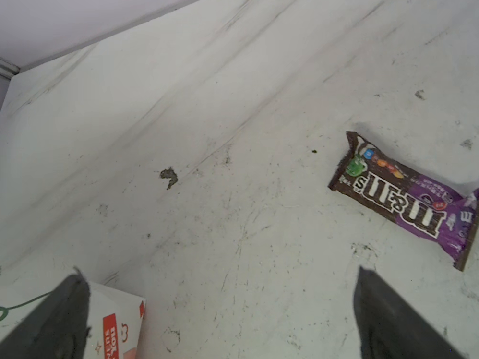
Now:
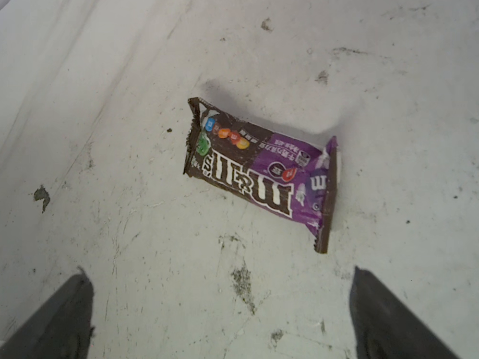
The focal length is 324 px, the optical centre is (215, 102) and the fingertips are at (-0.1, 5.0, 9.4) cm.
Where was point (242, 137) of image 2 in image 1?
[397, 169]
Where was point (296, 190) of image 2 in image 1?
[448, 217]
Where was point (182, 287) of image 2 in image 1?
[308, 277]
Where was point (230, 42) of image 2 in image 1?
[384, 99]
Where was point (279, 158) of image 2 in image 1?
[429, 192]
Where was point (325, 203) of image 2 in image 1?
[469, 232]
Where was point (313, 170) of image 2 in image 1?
[462, 207]
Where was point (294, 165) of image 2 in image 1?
[441, 200]
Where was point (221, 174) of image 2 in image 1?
[375, 192]
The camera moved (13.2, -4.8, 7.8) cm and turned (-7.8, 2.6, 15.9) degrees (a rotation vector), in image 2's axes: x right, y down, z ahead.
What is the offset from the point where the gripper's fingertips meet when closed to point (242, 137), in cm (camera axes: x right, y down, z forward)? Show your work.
Same point in image 1: (397, 169)
Lens distortion: small
Without the rotation = (397, 169) rotated by (7.8, -2.6, -15.9) degrees = (382, 75)
Shift in x = 382 - 242 = 140 px
Pixels from centre = 382 - 215 = 167 px
Depth = (focal length * move right - pixels from centre * move ahead) / shift = (324 * 13.2 - 167 * 7.8) / 140 = (4276.8 - 1302.6) / 140 = 2974.2 / 140 = 21.2 cm
Right of the camera ≈ 1.8 cm
Down from the camera ≈ 2.1 cm
From the fingertips = (right, down, depth) - fingertips = (1.8, 2.1, 21.2) - (-0.1, 5.0, 9.4) = (1.9, -2.9, 11.8) cm
Between the fingers? no
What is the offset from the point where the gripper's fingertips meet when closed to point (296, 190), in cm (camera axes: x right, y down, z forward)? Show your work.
Same point in image 1: (448, 217)
Lens distortion: small
Without the rotation = (448, 217) rotated by (7.8, -2.6, -15.9) degrees = (436, 106)
Shift in x = 436 - 296 = 140 px
Pixels from centre = 436 - 215 = 221 px
Depth = (focal length * move right - pixels from centre * move ahead) / shift = (324 * 13.2 - 221 * 7.8) / 140 = (4276.8 - 1723.8) / 140 = 2553 / 140 = 18.2 cm
Right of the camera ≈ 4.6 cm
Down from the camera ≈ 4.7 cm
From the fingertips = (right, down, depth) - fingertips = (4.6, 4.7, 18.2) - (-0.1, 5.0, 9.4) = (4.7, -0.3, 8.8) cm
Between the fingers? no
